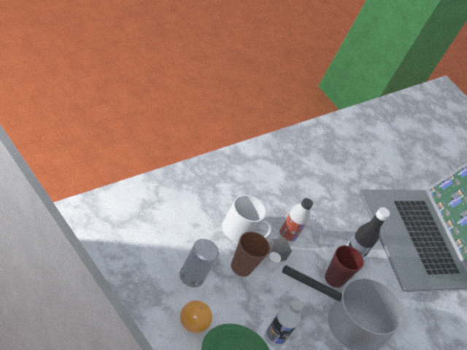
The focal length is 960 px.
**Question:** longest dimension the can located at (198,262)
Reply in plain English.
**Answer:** Around 0.13 m long.

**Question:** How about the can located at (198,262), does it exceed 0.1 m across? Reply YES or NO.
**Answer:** NO

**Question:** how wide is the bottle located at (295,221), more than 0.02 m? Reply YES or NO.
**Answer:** YES

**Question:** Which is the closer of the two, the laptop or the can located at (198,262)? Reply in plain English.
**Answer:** the can

